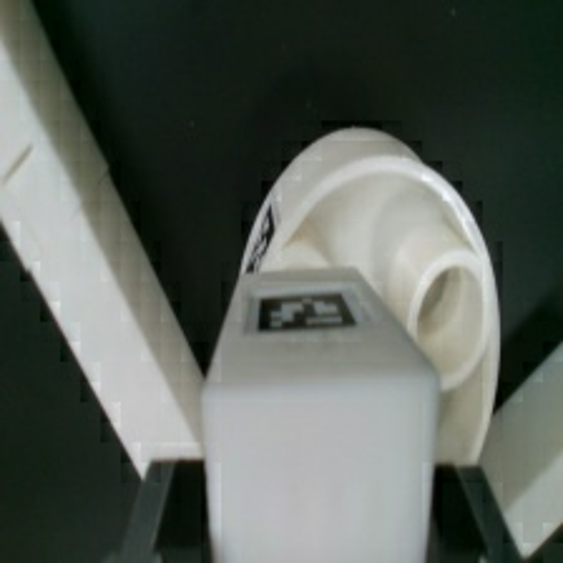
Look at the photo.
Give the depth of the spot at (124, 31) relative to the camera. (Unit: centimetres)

14.3

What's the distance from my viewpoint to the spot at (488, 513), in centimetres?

7.8

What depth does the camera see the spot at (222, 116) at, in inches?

6.0

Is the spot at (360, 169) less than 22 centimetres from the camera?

yes

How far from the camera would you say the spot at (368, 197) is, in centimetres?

15.7

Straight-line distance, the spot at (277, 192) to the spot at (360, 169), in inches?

1.3

